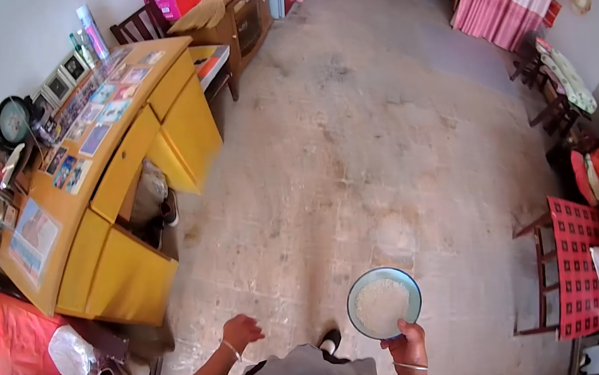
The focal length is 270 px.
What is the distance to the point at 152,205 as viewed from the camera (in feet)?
4.303

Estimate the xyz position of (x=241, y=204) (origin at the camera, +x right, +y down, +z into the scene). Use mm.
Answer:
(-336, 98, 1541)

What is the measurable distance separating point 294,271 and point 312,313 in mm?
241

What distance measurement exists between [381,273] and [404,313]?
8.9 cm

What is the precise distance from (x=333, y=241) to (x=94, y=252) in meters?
1.156

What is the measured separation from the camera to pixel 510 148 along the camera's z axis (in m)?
1.778

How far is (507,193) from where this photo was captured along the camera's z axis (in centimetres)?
155.7

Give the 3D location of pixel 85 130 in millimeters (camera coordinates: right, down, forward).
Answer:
(-812, -222, 770)

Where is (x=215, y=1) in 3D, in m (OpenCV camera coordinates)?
(-0.535, -1.170, 1.341)

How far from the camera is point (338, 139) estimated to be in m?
1.775

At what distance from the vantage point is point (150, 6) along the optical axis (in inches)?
47.71

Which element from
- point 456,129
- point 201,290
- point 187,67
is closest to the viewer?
point 187,67

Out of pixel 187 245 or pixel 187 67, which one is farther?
pixel 187 245

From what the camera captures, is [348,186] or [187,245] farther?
[348,186]

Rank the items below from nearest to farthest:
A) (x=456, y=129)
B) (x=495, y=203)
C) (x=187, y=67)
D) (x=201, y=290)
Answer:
1. (x=187, y=67)
2. (x=201, y=290)
3. (x=495, y=203)
4. (x=456, y=129)

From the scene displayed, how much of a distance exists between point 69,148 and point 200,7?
1.145m

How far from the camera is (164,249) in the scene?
140.8cm

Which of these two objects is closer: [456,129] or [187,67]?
[187,67]

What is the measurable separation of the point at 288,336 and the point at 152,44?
156.6 centimetres

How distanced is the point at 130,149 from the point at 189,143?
1.469ft

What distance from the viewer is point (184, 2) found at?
51.15 inches

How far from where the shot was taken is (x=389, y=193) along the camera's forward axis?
5.210 ft

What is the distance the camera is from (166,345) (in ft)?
3.670
